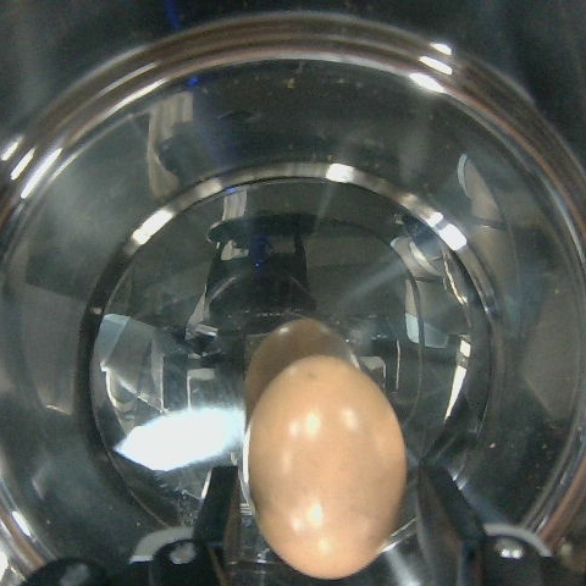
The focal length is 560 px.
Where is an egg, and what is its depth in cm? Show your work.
Position in the image: (325, 448)
Endpoints: (249, 487), (403, 445)
Span in pixels = sqrt((403 - 249)^2 + (487 - 445)^2) = 160 px
Actual span: about 4.0 cm
Depth = focal length * actual span / span in pixels = 560 * 4.0 / 160 = 14.0 cm
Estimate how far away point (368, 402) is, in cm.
14.3
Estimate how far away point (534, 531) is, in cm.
20.4
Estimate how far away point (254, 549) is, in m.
0.180
